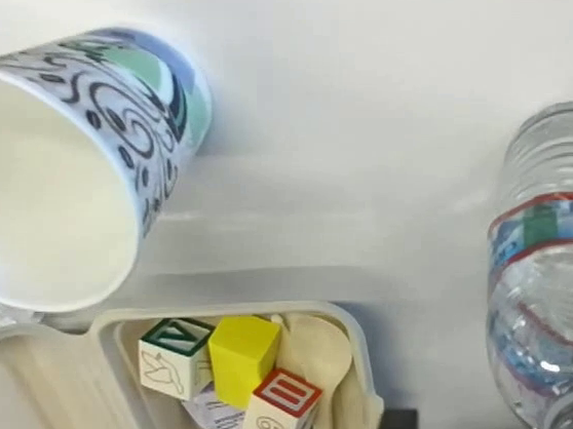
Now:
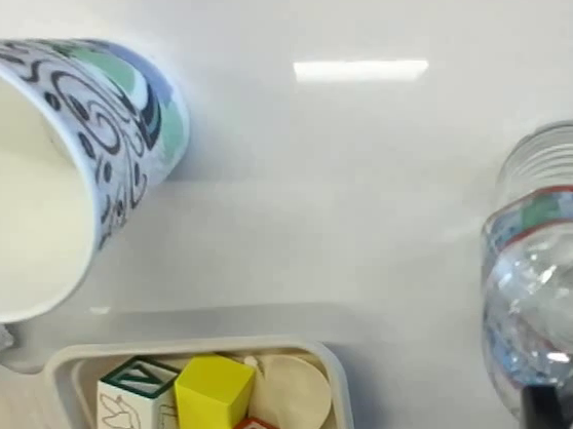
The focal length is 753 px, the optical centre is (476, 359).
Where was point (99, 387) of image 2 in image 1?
[140, 345]
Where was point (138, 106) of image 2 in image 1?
[165, 101]
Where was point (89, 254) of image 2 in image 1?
[133, 255]
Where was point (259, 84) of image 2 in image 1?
[276, 65]
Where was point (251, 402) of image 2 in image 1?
[278, 356]
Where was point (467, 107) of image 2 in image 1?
[475, 86]
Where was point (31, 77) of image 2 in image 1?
[72, 97]
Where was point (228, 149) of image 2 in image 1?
[249, 126]
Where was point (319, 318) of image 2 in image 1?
[339, 280]
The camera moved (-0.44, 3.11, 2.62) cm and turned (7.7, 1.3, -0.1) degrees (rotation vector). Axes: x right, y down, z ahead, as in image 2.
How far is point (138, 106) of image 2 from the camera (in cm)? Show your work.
In image 1: (165, 101)
Lens distortion: small
Without the rotation = (165, 101) rotated by (-7.7, -1.3, 0.1) degrees = (157, 207)
Shift in y = 207 - 106 = 101 px
Pixels from centre = 207 - 359 = -152 px
Depth = (focal length · move down - pixels from centre · move ahead) / shift = (753 · 3.11 - (-152) · 2.62) / 101 = (2341.83 - (-398.24)) / 101 = 2740.07 / 101 = 27.1 cm
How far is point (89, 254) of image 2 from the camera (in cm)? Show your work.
In image 1: (133, 255)
Lens distortion: small
Without the rotation = (133, 255) rotated by (-7.7, -1.3, 0.1) degrees = (116, 356)
Shift in y = 356 - 254 = 102 px
Pixels from centre = 356 - 359 = -3 px
Depth = (focal length · move down - pixels from centre · move ahead) / shift = (753 · 3.11 - (-3) · 2.62) / 102 = (2341.83 - (-7.86)) / 102 = 2349.69 / 102 = 23.0 cm
